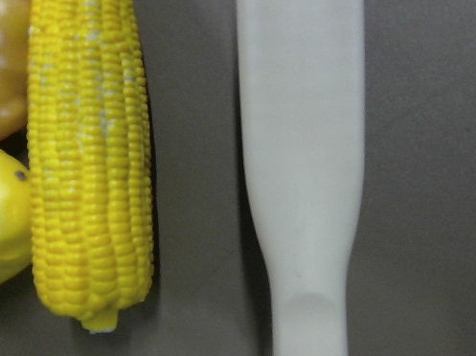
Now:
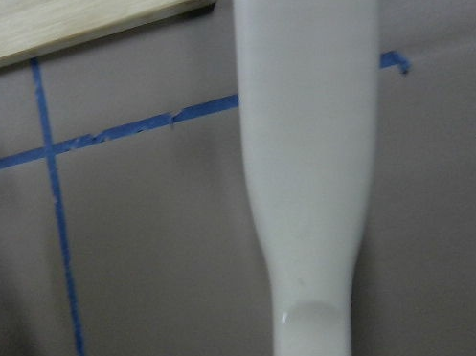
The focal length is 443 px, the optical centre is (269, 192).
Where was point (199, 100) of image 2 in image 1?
out of view
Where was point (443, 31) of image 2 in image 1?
out of view
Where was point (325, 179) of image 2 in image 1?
moved
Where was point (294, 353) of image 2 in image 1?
moved
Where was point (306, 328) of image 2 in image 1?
moved
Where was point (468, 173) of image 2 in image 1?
out of view
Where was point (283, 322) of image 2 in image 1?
moved
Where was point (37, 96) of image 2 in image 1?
out of view
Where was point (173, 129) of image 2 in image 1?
out of view
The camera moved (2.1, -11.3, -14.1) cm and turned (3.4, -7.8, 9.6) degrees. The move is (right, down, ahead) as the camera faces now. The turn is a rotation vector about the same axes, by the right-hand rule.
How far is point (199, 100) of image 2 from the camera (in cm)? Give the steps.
Same point in image 1: out of view, so can't triangulate
Depth ≈ 35.5 cm
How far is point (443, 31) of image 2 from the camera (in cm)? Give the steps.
Same point in image 1: out of view, so can't triangulate
Depth ≈ 30.0 cm
